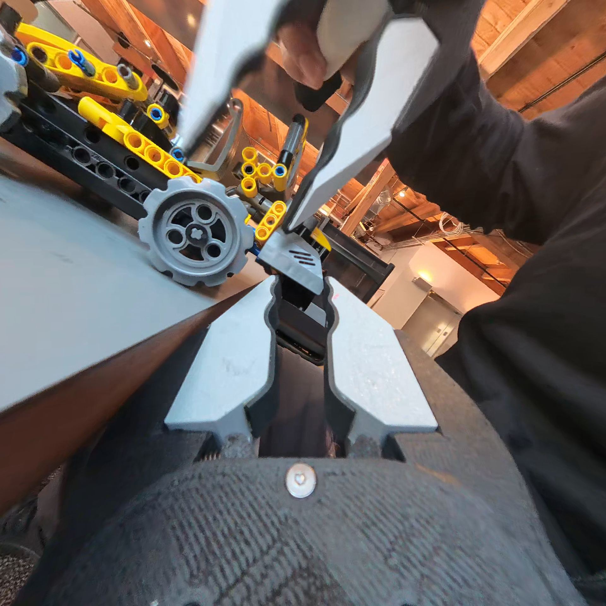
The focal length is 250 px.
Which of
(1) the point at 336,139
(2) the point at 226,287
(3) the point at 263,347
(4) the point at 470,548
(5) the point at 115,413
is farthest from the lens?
(2) the point at 226,287

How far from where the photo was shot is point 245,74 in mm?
103

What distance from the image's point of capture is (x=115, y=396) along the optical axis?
6.1 centimetres

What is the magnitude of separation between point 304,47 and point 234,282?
14.0 cm

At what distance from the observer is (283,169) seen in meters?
0.122

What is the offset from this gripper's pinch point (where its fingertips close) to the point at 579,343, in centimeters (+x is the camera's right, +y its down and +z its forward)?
(17.6, 4.1, 0.9)

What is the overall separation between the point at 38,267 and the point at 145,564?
0.210 ft

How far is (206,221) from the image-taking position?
0.323 feet

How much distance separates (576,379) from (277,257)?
19.5 cm

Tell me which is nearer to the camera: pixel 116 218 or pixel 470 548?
pixel 470 548

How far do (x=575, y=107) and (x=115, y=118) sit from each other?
38.7 cm

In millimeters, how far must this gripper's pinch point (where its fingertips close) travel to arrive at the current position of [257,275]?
120

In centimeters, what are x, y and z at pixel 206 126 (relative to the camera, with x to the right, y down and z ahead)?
(-3.8, -7.0, 10.1)

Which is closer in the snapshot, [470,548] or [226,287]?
[470,548]

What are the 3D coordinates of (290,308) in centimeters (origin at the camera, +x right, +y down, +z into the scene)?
(-1.8, 0.8, 35.2)

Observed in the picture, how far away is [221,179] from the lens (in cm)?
12.2

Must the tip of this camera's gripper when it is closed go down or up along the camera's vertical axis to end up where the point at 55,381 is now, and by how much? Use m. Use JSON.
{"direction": "down", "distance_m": 0.027}

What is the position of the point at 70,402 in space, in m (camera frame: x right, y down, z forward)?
(-0.042, 0.018, 0.046)

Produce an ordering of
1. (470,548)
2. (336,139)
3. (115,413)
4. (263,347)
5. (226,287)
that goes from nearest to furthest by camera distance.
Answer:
(470,548) → (115,413) → (263,347) → (336,139) → (226,287)

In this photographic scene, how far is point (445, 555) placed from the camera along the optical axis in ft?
0.135

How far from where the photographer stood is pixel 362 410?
6.7 cm

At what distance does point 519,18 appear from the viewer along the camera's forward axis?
1964 millimetres

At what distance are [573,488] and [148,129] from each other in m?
0.278

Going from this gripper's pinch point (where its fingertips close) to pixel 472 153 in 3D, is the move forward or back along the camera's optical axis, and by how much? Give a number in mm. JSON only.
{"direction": "forward", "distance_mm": 91}

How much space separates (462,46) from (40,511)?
75.8 cm

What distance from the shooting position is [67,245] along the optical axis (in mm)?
75

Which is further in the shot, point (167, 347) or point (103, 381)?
point (167, 347)
